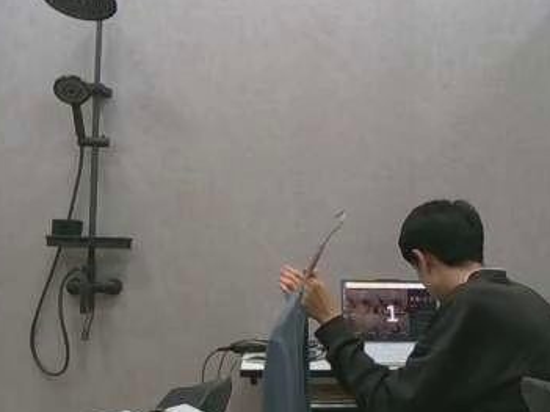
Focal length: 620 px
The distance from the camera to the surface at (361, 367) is 1.25 m.
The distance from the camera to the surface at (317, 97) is 2.35 m.
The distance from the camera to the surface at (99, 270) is 2.31 m.
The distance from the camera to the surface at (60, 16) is 2.37 m.
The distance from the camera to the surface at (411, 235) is 1.40 m.
